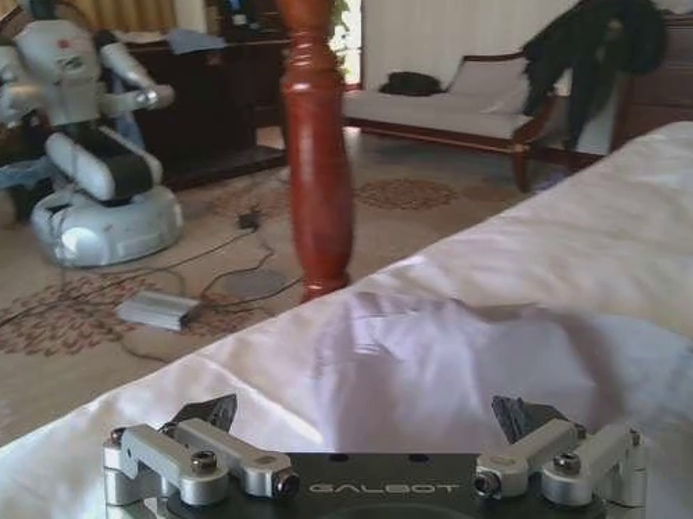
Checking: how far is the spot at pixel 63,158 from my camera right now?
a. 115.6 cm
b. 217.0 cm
b
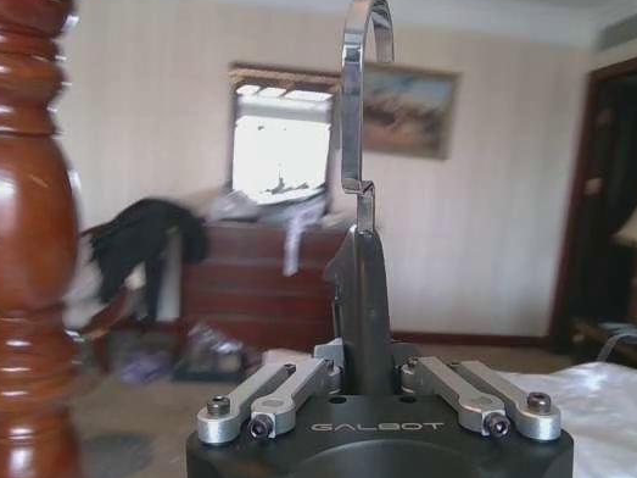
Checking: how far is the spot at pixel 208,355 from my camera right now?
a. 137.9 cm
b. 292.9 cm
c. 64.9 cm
b
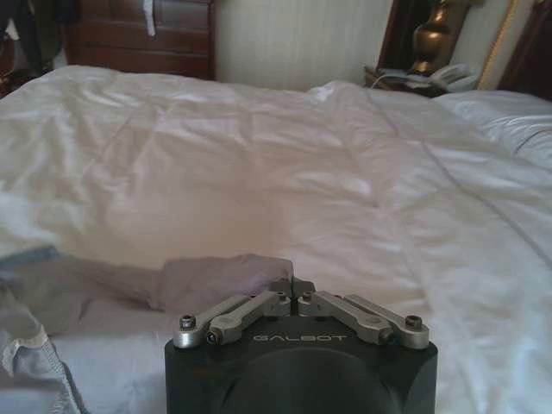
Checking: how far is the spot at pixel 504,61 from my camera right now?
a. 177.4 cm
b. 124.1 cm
a
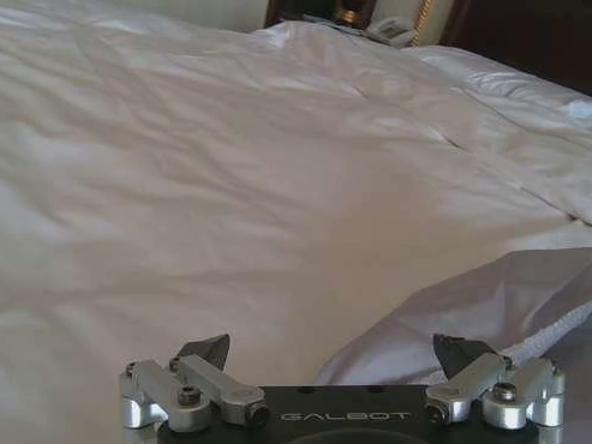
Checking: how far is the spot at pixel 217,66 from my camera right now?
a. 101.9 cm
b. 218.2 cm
a
